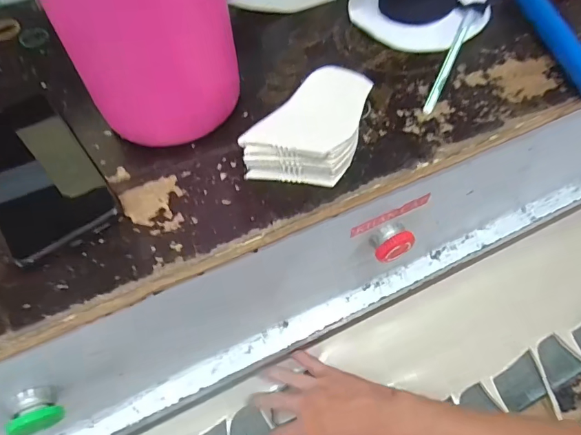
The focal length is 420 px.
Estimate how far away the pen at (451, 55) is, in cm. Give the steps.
Edge pixels: (478, 2), (422, 109)
Physical size parallel to the image plane ≈ 10.7 cm
Size in pixels = √((478 - 422)² + (109 - 2)²) = 121 px
Depth = focal length × physical size / size in pixels = 420 × 10.7 / 121 = 37.1 cm
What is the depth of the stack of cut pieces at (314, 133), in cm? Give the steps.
Edge pixels: (237, 139), (357, 138)
Physical size parallel to the image plane ≈ 9.2 cm
Size in pixels = √((357 - 237)² + (139 - 138)²) = 120 px
Depth = focal length × physical size / size in pixels = 420 × 9.2 / 120 = 32.2 cm
